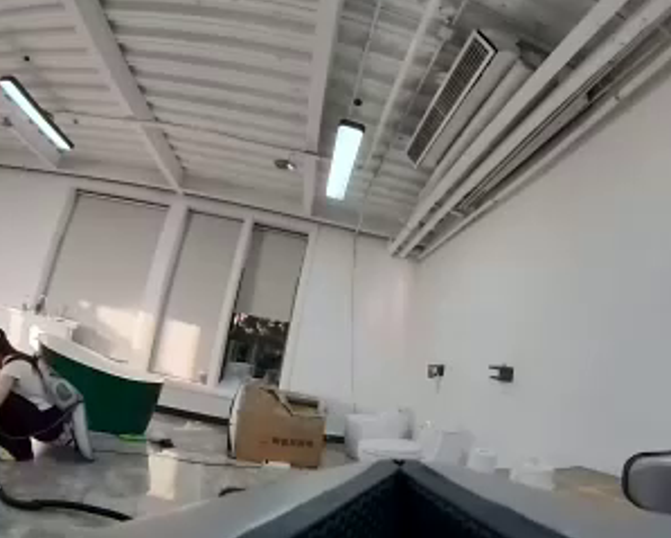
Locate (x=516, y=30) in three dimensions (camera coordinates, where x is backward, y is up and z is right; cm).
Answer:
(-159.4, 143.1, 99.4)

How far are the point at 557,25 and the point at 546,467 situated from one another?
7.281ft

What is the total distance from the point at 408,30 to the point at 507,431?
8.496ft

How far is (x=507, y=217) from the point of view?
8.051 ft

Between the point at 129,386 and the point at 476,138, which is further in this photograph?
the point at 129,386

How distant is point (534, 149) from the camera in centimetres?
213.3

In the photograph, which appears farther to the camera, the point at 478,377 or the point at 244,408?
the point at 244,408

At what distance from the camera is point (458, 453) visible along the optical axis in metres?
2.085

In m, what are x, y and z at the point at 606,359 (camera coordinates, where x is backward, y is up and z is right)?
(-1.253, -0.417, 1.274)

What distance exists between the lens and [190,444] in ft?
9.255

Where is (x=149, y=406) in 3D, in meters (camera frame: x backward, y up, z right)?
(-2.787, -1.189, -1.699)

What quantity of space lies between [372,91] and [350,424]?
10.347ft

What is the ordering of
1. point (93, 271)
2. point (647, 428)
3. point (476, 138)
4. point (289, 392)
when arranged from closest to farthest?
1. point (647, 428)
2. point (476, 138)
3. point (289, 392)
4. point (93, 271)

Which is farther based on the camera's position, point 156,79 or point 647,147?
point 156,79

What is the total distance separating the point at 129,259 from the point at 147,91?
2.325 m

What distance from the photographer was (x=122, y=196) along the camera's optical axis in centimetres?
440.7

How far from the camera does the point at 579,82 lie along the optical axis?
1.415 meters

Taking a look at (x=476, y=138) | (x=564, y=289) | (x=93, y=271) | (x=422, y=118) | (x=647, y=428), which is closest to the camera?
(x=647, y=428)

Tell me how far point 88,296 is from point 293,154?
129.30 inches

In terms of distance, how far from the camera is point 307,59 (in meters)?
2.228

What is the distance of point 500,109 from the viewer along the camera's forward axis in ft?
6.214

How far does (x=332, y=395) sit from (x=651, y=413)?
3.448m

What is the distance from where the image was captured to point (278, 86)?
2548mm
